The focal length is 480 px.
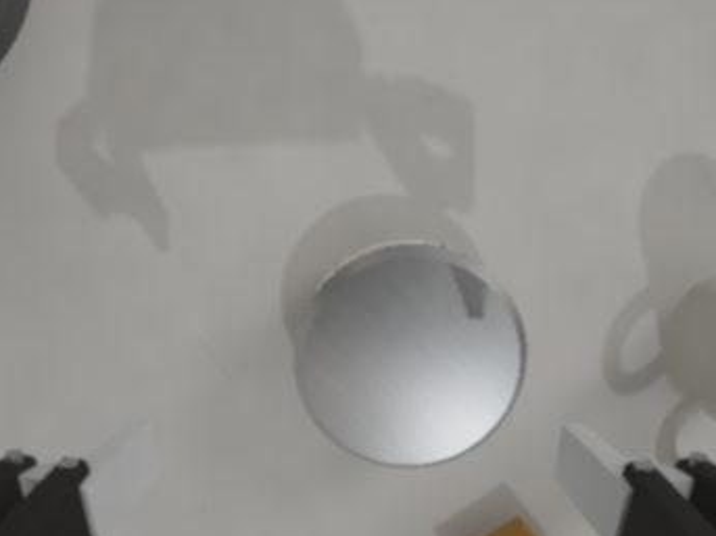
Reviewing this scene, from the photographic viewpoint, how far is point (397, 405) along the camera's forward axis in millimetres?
165

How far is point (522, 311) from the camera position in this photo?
196 mm

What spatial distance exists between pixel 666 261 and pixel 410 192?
124 mm

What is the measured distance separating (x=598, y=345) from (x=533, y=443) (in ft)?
0.178

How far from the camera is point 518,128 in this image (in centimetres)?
18.7

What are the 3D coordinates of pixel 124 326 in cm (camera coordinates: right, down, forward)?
(-10.5, 2.5, 19.9)

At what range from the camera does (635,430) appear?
0.202 metres

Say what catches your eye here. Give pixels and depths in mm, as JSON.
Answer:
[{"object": "can", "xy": [410, 355], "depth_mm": 163}]

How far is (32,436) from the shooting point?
208 mm

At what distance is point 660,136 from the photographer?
18.6 cm

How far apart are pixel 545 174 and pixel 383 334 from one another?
3.83 inches

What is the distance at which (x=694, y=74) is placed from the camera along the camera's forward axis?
0.595 ft

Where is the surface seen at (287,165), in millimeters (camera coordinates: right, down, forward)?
(-28, -41, 191)

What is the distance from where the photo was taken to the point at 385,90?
0.187 meters
